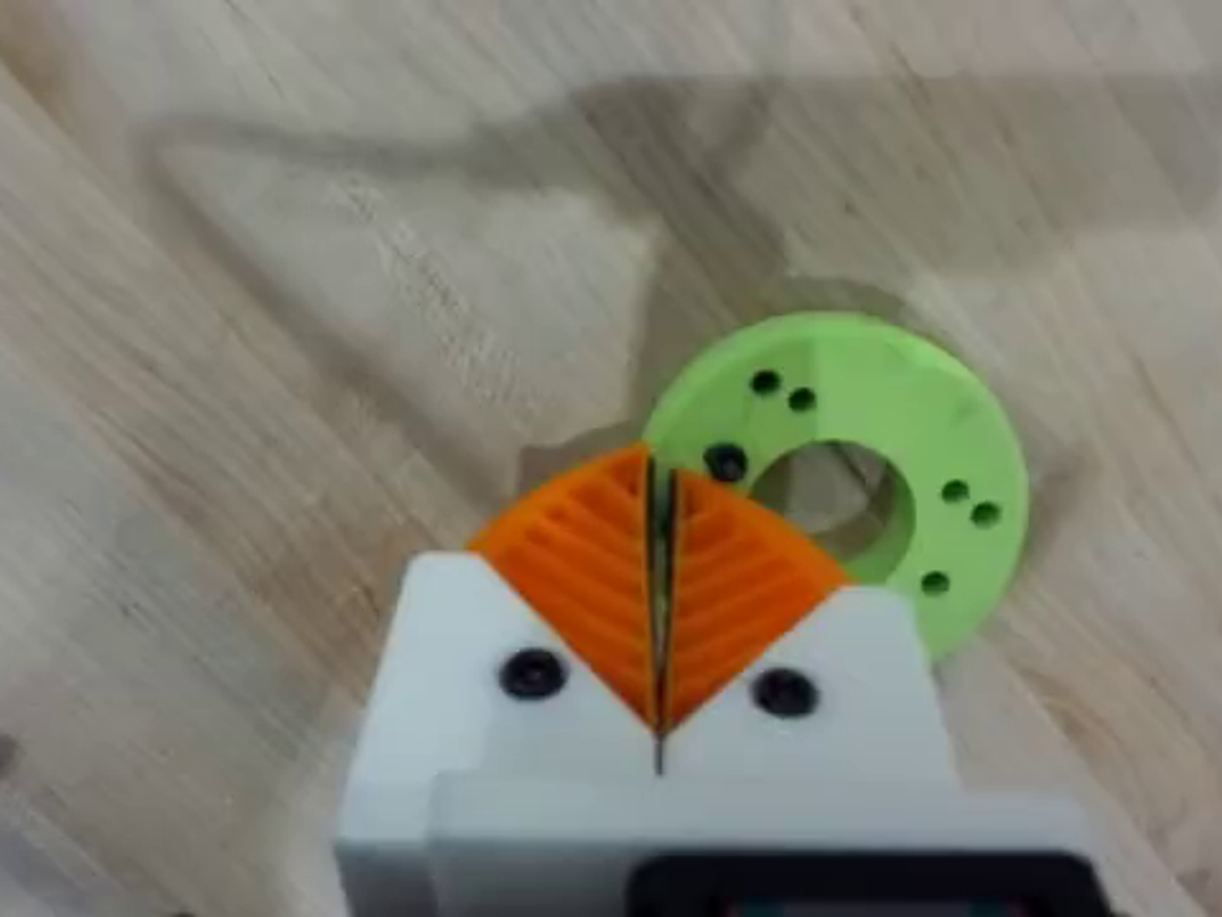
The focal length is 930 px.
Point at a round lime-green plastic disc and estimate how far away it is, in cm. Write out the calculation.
Pixel: (815, 378)
Edges: (716, 344), (1015, 560)
Span in pixels = √((1015 − 716)² + (560 − 344)²) = 369 px
True span ≈ 8.7 cm
Distance = focal length × true span / span in pixels = 930 × 8.7 / 369 = 21.9 cm
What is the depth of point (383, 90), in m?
0.204
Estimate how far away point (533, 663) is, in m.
0.123
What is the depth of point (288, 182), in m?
0.209
